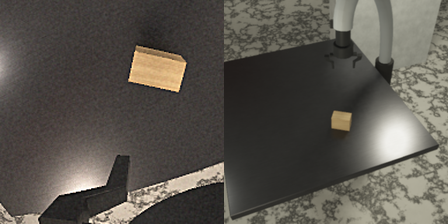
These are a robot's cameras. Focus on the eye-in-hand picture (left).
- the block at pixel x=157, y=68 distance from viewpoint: 31.4 cm
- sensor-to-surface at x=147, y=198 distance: 137.1 cm
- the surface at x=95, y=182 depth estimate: 46.8 cm
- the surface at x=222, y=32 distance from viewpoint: 33.5 cm
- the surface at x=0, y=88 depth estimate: 41.5 cm
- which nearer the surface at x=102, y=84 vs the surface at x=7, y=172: the surface at x=102, y=84
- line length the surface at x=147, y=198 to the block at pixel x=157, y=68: 120.2 cm
